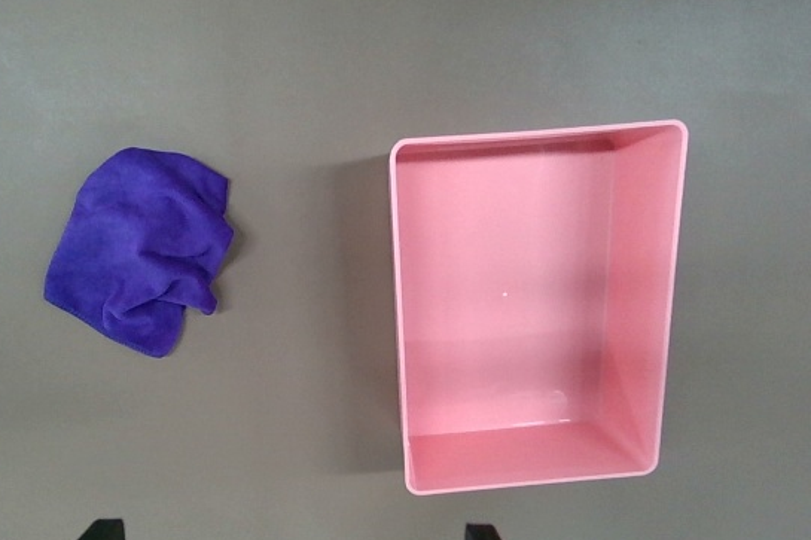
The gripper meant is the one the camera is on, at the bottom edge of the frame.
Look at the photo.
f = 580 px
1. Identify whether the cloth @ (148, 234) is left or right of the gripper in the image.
left
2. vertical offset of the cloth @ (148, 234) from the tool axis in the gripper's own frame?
up by 100 mm
